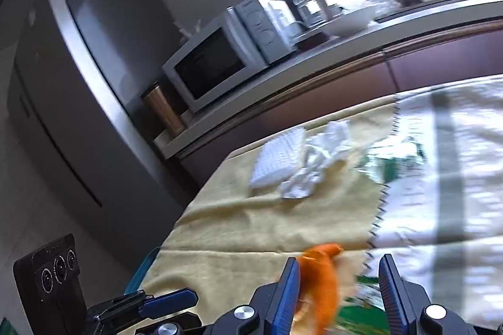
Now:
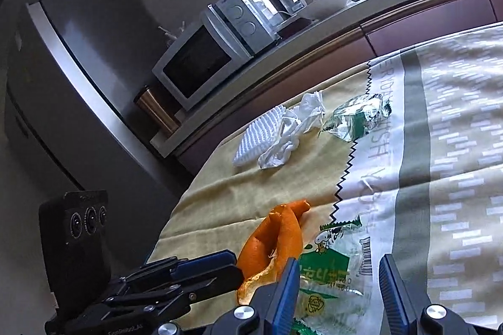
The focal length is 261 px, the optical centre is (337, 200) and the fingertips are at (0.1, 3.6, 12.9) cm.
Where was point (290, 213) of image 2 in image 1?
[328, 261]
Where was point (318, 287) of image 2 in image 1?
out of view
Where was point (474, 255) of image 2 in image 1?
out of view
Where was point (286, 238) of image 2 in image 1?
[327, 288]
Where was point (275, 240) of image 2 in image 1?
[306, 284]
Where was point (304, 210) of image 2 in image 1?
[335, 253]
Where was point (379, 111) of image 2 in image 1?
[413, 157]
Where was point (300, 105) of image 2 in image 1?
[325, 133]
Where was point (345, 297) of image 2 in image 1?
out of view
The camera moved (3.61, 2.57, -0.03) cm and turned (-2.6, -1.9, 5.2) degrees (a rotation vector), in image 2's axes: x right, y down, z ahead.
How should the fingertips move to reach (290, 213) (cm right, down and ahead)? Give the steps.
In image 1: (328, 261)
Lens distortion: small
Without the rotation = (328, 261) rotated by (2.6, 1.9, -5.2) degrees = (342, 249)
Disparity in x = 342 − 290 = 52 px
Pixels from centre = 342 − 337 = 5 px
Depth = (focal length × move right − pixels from centre × move ahead) ÷ disparity = (261 × 3.61 − 5 × (-0.03)) ÷ 52 = (942.21 − (-0.15)) ÷ 52 = 942.36 ÷ 52 = 18.1 cm
Right of the camera = (x − centre x) × depth ÷ focal length = (290 − 337) × 18.1 ÷ 261 = -3.3 cm
Down from the camera = (y − centre y) × depth ÷ focal length = (213 − 200) × 18.1 ÷ 261 = 0.9 cm
Offset = (right, down, depth) − fingertips = (-3.3, 0.9, 18.1) − (0.1, 3.6, 12.9) = (-3.4, -2.7, 5.2) cm
Would the fingertips close on that exact spot? no
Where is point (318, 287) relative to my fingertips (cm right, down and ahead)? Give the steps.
In image 1: out of view, so can't triangulate
Estimated depth ≈ 13.9 cm
Right of the camera ≈ -1.0 cm
Down from the camera ≈ 4.8 cm
Offset = (right, down, depth) − fingertips = (-1.0, 4.8, 13.9) − (0.1, 3.6, 12.9) = (-1.1, 1.2, 1.0) cm
Would the fingertips close on that exact spot? maybe
